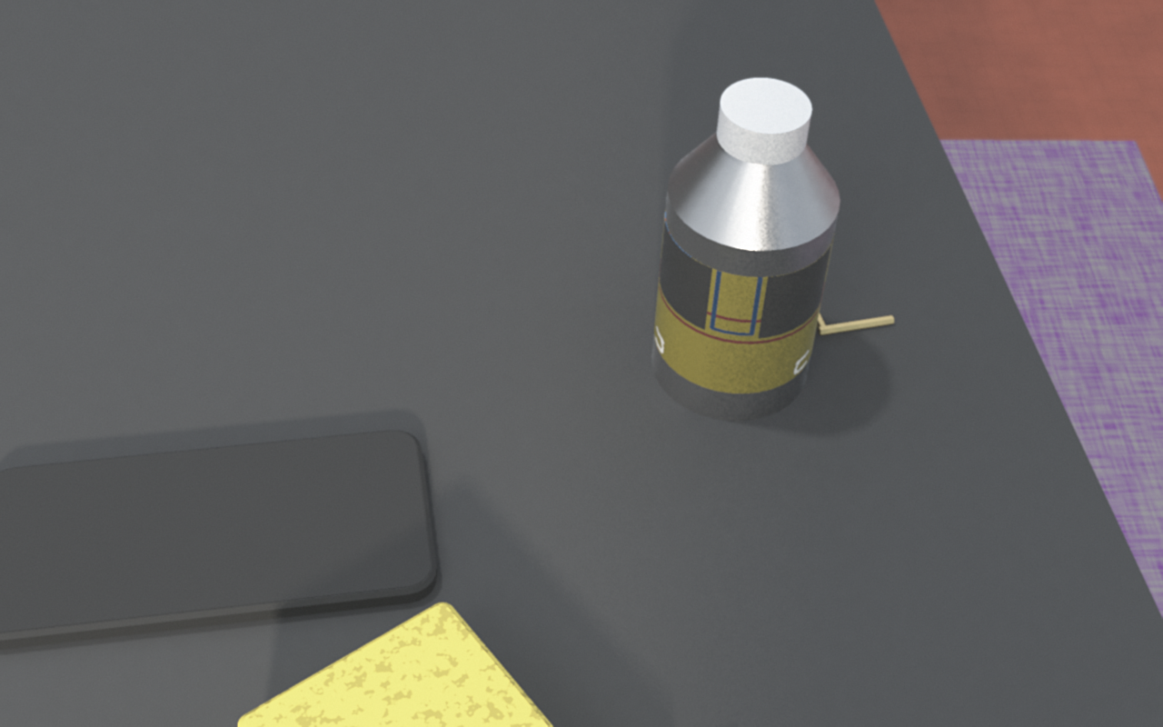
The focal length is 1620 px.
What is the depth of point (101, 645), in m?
0.522
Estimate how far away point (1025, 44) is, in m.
1.867
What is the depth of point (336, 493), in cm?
55.8
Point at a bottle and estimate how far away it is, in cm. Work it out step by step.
Pixel: (744, 258)
Edges: (662, 236), (828, 261)
Apparent span = √((828 - 662)² + (261 - 236)²) = 168 px
Actual span ≈ 5.8 cm
Depth = focal length · actual span / apparent span = 1620 · 5.8 / 168 = 55.9 cm
